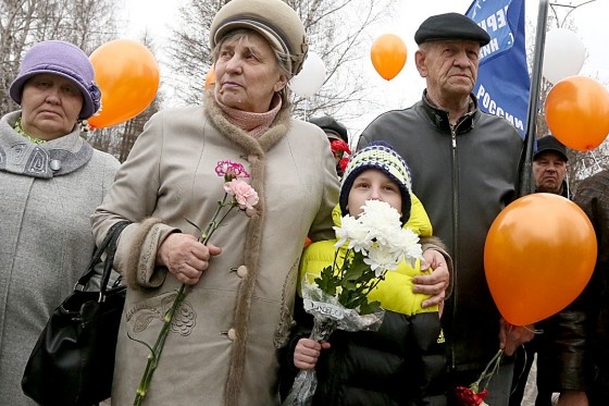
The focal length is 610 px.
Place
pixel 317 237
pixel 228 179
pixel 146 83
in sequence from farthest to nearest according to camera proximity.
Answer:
pixel 146 83 > pixel 317 237 > pixel 228 179

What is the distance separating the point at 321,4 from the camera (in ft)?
51.0

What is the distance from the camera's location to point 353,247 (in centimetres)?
180

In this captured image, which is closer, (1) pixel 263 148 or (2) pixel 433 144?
(1) pixel 263 148

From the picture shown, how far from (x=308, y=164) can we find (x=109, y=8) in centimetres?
1989

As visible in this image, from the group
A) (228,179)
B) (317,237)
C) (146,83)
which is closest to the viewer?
(228,179)

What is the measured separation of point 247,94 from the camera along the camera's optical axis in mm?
2037

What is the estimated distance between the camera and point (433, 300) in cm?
202

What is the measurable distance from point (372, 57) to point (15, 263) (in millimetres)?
7171

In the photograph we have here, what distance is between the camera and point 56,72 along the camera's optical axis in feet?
7.95

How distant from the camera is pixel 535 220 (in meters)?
2.14

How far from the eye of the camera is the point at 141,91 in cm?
463

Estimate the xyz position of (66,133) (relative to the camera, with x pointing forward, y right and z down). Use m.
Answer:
(2.57, -0.99, -0.29)

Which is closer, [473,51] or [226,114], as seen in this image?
[226,114]

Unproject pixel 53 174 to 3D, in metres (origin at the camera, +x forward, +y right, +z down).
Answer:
(2.42, -0.98, -0.11)

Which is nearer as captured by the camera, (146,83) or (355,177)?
(355,177)

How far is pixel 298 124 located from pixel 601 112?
196 cm

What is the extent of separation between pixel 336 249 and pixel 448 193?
774 mm

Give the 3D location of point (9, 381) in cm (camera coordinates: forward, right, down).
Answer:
(229, -107, 64)

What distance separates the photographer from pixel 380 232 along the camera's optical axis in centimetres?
175

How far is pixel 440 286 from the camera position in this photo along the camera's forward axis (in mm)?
2034

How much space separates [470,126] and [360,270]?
1.07 m

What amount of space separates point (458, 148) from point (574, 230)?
0.61m
